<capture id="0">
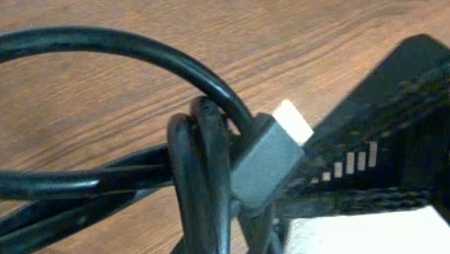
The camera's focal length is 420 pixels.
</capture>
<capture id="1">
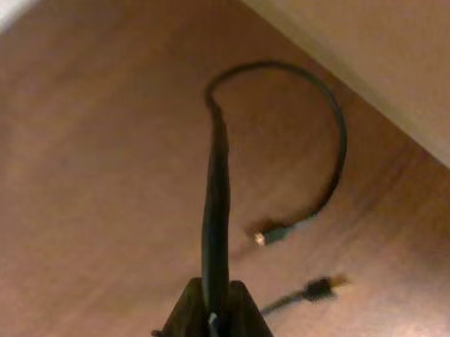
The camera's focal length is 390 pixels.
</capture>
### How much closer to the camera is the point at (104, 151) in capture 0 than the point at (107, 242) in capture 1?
6.6 centimeters

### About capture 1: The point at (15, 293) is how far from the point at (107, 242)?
10.0 centimeters

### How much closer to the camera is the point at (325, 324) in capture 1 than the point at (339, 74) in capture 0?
6.0 centimeters

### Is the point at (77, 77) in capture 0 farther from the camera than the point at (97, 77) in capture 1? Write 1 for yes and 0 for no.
0

